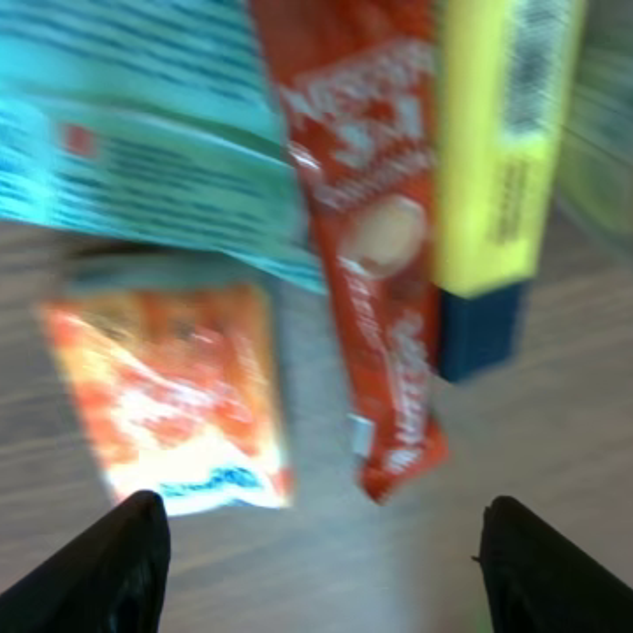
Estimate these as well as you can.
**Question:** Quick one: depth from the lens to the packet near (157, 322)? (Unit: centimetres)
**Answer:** Approximately 13.1 cm.

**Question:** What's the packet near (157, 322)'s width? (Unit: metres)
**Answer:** Approximately 0.049 m.

